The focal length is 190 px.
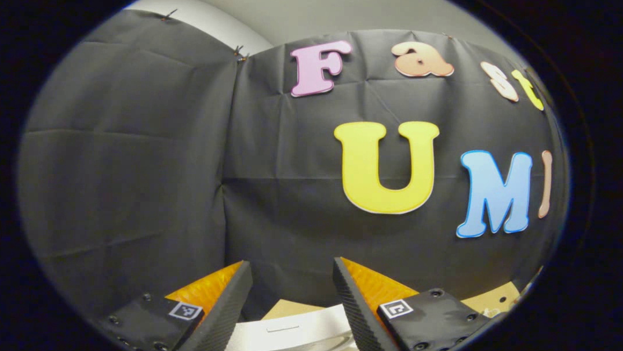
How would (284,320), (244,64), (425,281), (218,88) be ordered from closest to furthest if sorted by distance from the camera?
(284,320) < (425,281) < (218,88) < (244,64)

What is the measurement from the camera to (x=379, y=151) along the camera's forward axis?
0.572 meters

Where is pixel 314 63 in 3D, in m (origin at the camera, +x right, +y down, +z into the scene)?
(0.033, -0.568, 0.692)

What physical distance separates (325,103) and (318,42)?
0.447m

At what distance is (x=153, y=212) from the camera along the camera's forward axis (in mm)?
440

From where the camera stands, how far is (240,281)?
4.05 inches

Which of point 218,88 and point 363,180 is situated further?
point 218,88

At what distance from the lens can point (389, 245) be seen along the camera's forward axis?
0.525 m

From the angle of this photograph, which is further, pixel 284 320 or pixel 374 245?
pixel 374 245

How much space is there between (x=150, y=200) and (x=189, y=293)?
58.5cm

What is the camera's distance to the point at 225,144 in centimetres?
75.3

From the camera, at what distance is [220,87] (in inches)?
29.03

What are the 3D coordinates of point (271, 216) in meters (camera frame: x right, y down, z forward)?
(-0.149, 0.175, 0.672)

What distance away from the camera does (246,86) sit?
81.2 centimetres

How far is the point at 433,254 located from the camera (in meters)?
0.466

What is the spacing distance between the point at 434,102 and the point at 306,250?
760 mm

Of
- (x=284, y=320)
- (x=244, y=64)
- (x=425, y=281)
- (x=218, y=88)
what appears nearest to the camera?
(x=284, y=320)

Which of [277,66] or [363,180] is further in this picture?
[277,66]

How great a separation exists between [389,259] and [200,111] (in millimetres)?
964

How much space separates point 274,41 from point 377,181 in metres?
2.464

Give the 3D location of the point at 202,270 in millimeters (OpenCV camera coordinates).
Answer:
(-436, 444, 571)

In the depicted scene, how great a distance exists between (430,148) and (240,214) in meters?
0.764

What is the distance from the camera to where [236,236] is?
0.709 meters
